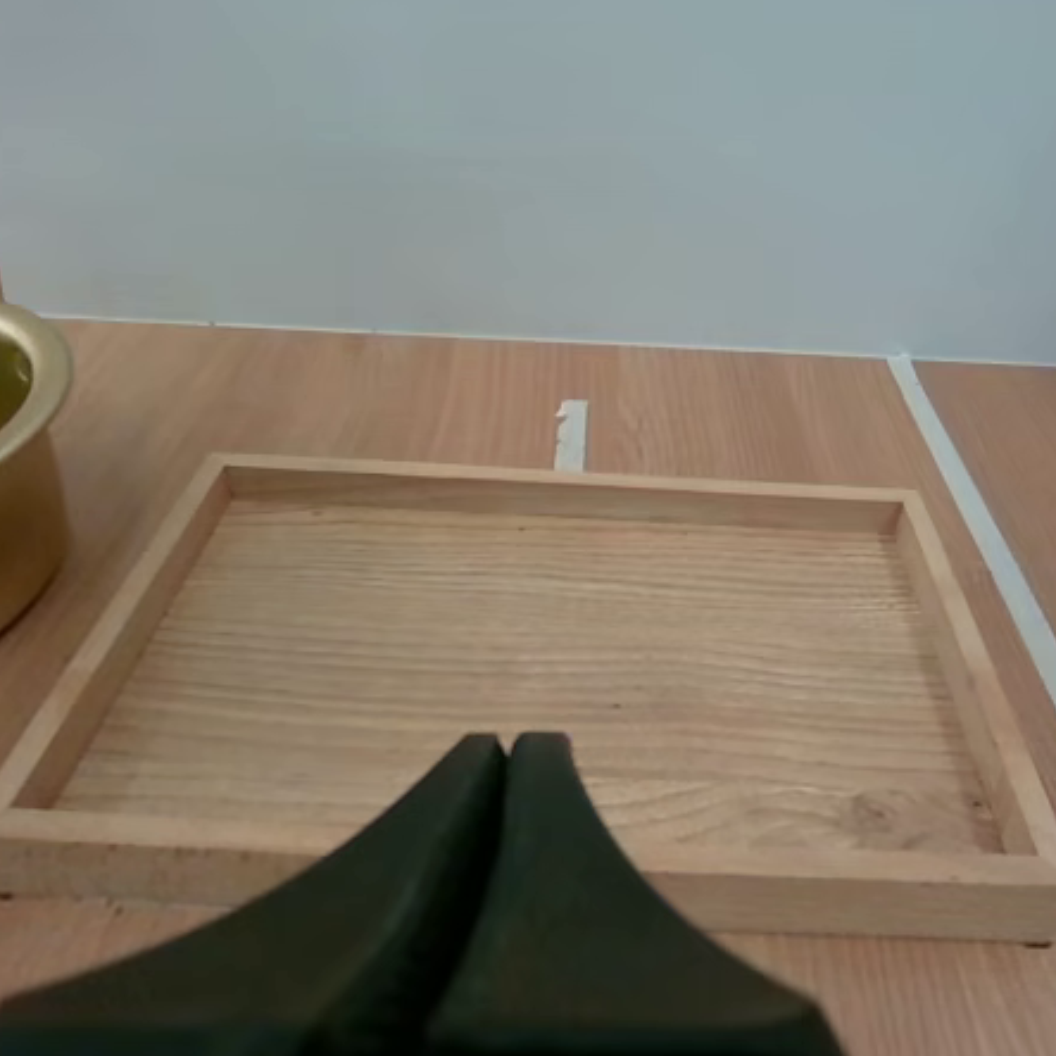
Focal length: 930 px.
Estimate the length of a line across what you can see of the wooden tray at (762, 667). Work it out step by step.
Actual size ~ 26.0 cm
Opposite edges: (66, 670), (1014, 720)
Apparent size = sqrt((1014 - 66)**2 + (720 - 670)**2) = 949 px
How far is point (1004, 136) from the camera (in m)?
0.402
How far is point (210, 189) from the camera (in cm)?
42.0
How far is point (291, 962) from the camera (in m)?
0.058
